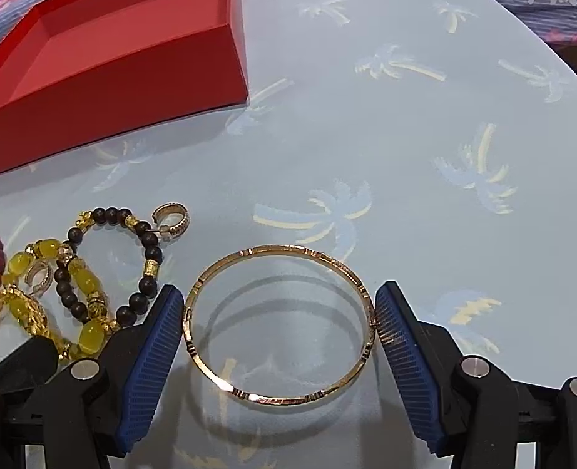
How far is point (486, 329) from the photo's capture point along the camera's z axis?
0.418 feet

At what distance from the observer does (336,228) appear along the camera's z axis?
6.33 inches

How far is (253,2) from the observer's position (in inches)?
11.37

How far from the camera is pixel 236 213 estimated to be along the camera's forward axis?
173 mm

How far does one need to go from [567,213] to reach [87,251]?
0.756ft

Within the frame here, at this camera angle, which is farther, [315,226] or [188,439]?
[315,226]

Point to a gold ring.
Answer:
(173,221)

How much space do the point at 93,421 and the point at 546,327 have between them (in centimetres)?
14.8

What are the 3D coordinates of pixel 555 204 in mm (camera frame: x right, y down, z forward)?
(123, -11, 148)

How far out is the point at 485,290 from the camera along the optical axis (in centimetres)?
13.5

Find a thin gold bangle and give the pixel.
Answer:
(279, 392)

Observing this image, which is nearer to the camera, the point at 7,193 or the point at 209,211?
the point at 209,211

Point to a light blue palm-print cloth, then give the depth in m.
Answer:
(467, 151), 0.171 m

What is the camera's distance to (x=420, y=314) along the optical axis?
0.446 ft

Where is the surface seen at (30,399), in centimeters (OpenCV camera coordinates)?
(-5.6, 3.8, 6.6)

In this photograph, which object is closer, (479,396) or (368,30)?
(479,396)

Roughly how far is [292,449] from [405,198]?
11.1 centimetres

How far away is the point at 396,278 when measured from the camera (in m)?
0.145

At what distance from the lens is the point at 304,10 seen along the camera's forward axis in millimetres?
266

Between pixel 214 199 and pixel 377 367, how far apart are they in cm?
10.4
